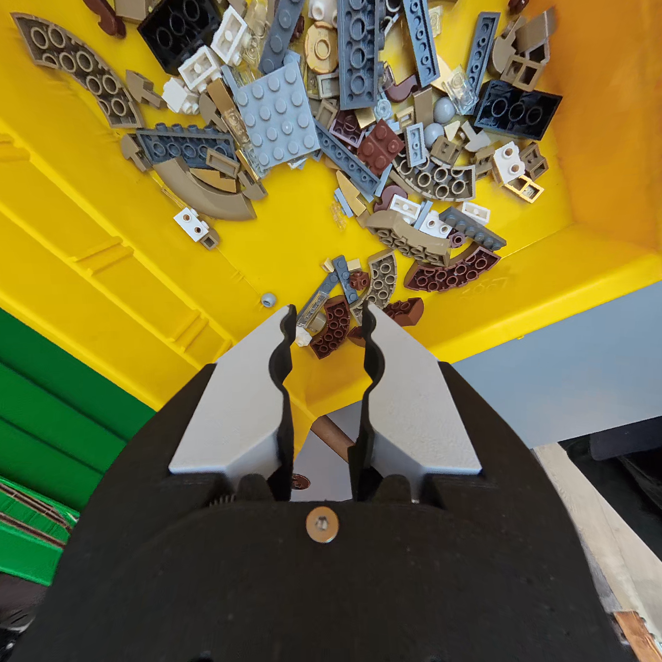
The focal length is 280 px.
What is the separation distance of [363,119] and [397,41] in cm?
3.1

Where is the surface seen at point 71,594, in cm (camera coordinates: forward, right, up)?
(4.6, -4.3, -4.3)

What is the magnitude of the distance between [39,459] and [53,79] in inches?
7.90

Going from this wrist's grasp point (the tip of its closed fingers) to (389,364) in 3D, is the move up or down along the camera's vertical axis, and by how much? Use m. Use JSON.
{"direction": "down", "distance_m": 0.026}

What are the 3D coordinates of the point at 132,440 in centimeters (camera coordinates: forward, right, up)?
(6.9, -5.0, -2.7)

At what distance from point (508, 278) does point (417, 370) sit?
10.8cm

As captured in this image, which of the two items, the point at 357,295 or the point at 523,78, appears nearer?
the point at 523,78

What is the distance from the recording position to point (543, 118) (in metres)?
0.125

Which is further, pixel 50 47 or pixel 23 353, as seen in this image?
pixel 23 353

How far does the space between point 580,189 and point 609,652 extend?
0.571ft

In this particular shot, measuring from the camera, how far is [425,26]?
10.8 cm

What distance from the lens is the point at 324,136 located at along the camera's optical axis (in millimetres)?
132

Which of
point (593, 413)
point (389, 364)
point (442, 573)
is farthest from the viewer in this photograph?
point (593, 413)

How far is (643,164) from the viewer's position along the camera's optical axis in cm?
10.4

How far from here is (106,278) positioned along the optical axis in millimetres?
116

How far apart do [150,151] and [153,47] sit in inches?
1.68

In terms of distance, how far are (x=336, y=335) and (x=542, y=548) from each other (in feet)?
0.519

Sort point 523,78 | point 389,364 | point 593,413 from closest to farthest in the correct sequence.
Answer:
point 389,364 < point 523,78 < point 593,413

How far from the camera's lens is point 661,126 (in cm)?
9.3

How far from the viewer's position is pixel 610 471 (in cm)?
53.2

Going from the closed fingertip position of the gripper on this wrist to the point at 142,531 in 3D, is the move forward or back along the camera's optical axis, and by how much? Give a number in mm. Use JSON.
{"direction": "back", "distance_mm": 100}

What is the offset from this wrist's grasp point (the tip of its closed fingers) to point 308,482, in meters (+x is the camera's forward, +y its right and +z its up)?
(0.170, -0.026, -0.191)

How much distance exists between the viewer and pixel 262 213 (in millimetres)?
164

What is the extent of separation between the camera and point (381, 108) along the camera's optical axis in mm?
128

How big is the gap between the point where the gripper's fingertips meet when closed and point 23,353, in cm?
20.4

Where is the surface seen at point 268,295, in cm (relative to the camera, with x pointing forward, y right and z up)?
(18.9, -4.3, 2.4)

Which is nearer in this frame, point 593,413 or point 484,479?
point 484,479
